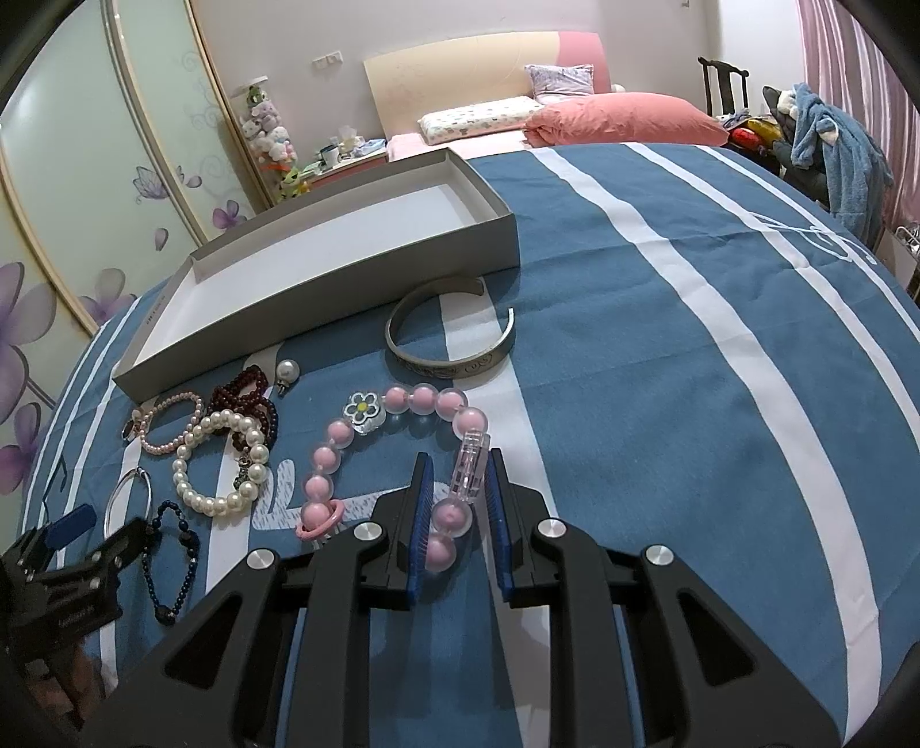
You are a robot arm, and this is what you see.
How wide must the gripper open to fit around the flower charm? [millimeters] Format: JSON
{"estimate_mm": 17}
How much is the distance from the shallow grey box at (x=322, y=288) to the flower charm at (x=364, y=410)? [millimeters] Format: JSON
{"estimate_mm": 83}
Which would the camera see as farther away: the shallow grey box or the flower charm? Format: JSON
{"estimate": "shallow grey box"}
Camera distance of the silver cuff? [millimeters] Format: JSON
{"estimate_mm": 176}
